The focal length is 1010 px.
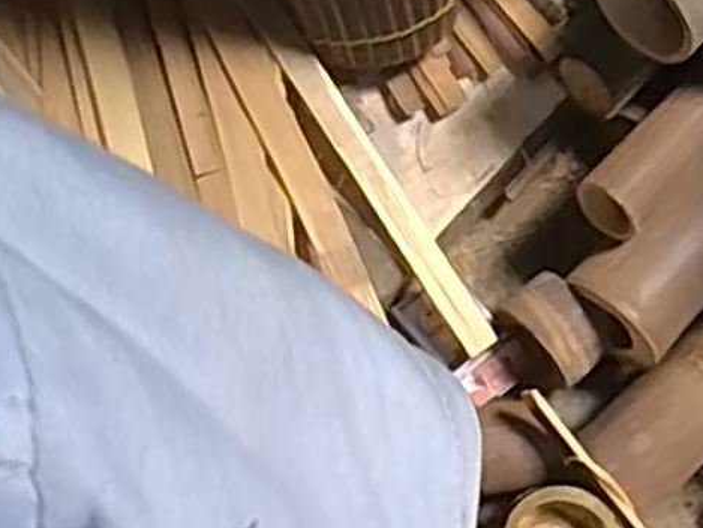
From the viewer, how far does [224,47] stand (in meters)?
0.67

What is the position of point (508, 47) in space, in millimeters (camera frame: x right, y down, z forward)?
(110, -150, 708)

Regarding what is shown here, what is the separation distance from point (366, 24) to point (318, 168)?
0.326ft

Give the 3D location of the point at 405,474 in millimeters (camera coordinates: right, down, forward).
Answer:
(13, 52, 245)

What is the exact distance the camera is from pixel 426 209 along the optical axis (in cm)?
68.8

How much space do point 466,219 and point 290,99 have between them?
145 millimetres

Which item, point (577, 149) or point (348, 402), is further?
point (577, 149)

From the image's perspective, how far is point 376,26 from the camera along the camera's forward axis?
25.26 inches

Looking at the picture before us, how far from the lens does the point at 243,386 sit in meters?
0.18

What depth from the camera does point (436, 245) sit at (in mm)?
688

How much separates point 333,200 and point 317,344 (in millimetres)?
475

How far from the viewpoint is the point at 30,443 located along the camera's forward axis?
11.0 centimetres

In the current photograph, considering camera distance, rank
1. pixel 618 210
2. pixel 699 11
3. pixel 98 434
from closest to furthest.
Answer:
pixel 98 434 → pixel 699 11 → pixel 618 210

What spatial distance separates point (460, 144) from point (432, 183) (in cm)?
3.4

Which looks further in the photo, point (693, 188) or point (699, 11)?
point (693, 188)

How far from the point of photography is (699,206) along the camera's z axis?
0.66 metres

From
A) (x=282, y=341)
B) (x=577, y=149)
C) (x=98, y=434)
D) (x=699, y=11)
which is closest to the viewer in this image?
(x=98, y=434)

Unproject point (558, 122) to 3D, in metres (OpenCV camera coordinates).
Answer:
(0.149, -0.101, 0.726)

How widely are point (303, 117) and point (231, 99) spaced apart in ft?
0.16

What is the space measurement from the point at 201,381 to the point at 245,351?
0.02 meters

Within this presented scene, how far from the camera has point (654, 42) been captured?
1.899 feet

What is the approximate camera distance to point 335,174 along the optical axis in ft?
2.23

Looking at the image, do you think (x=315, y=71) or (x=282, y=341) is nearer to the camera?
(x=282, y=341)
